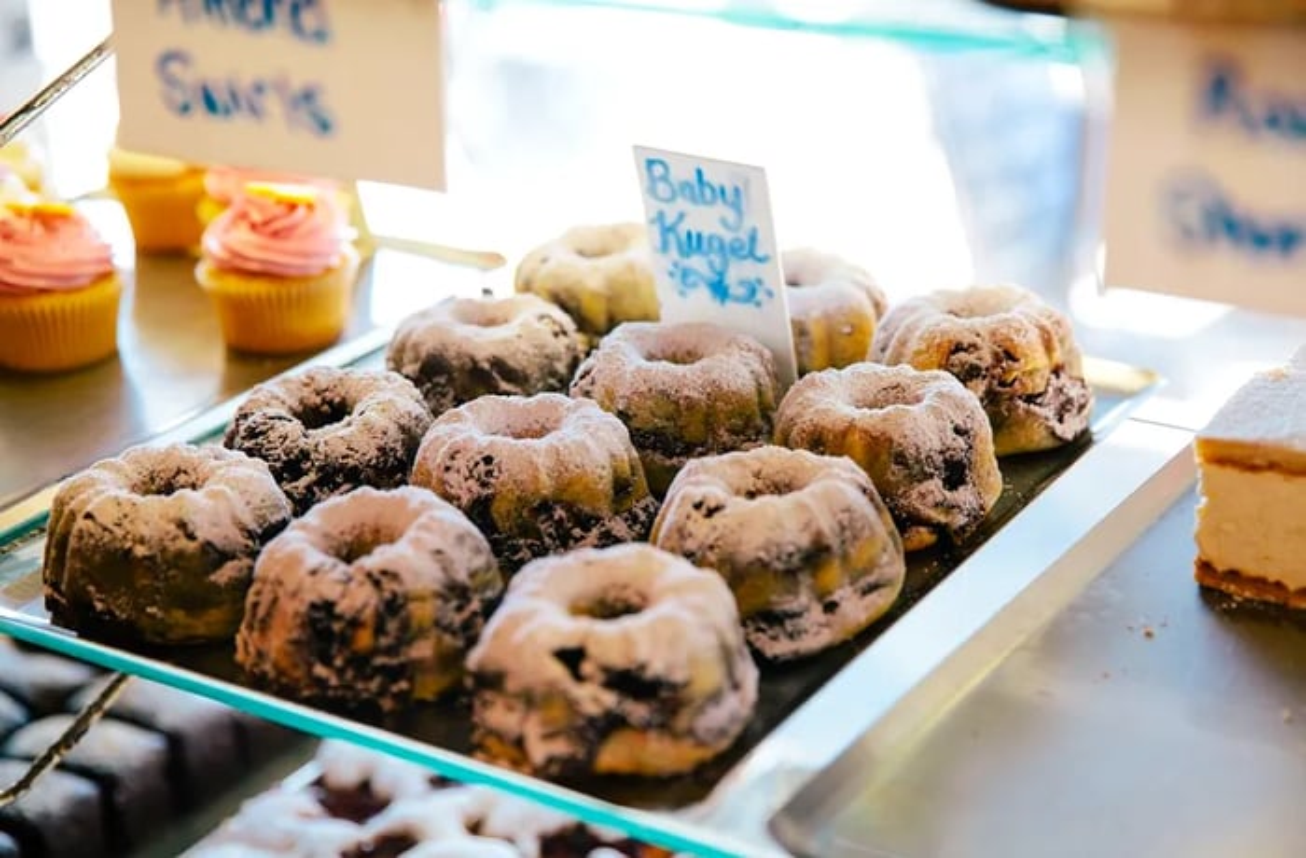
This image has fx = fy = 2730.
So how long's the cupcake at (241,179)? (Unit: millimetres)

74 mm

Could you estimate how far the orange frosted cupcake at (278,269) is from the camera? (Unit: millimetres)

1181 mm

What's the orange frosted cupcake at (278,269)'s width? (Unit: millimetres)

70 mm

Please tell me how long the white sign card at (717,249) is. (Unit: millimetres)

100 mm

Tell me the width of the chocolate bundt cake at (612,664) in the real world. (Unit: millimetres)

86 mm

How far does the cupcake at (241,179) lie from the point of view of this shot? (Unit: millimetres)

1269 mm

If I'm looking through this camera, how far away is the chocolate bundt cake at (612,664)? (Unit: millimetres)

847 mm

